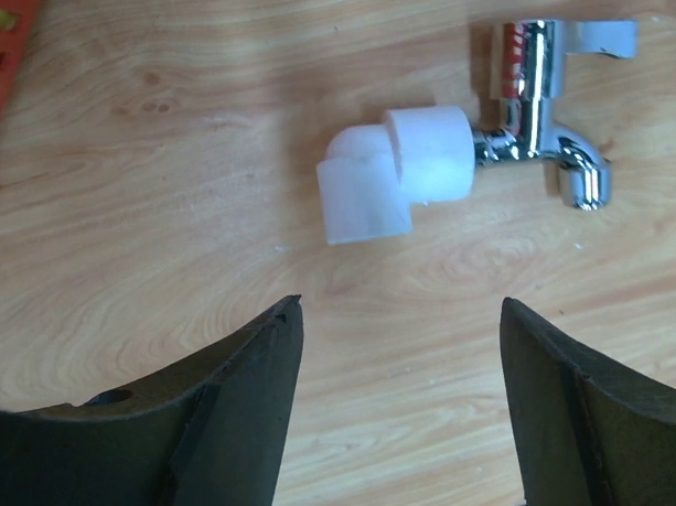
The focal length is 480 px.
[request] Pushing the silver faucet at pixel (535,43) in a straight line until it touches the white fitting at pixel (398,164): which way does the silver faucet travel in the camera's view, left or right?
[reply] left
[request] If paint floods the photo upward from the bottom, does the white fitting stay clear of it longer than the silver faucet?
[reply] no
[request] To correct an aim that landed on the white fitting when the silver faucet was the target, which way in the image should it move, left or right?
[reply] right
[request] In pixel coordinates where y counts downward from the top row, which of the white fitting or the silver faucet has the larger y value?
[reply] the white fitting
